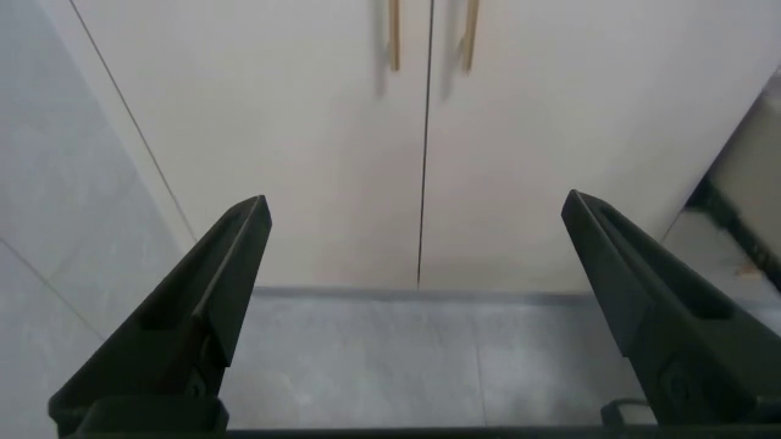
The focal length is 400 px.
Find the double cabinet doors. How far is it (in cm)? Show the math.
Pixel: (548, 145)
Edges: (149, 145), (721, 145)
Size in the image = 721 - 149 = 572 px
Physical size ≈ 76.9 cm
Distance = focal length · physical size / size in the image = 400 · 76.9 / 572 = 53.8 cm
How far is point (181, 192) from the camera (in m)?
0.616
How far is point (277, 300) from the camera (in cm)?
86.4
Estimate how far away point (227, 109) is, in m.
0.514
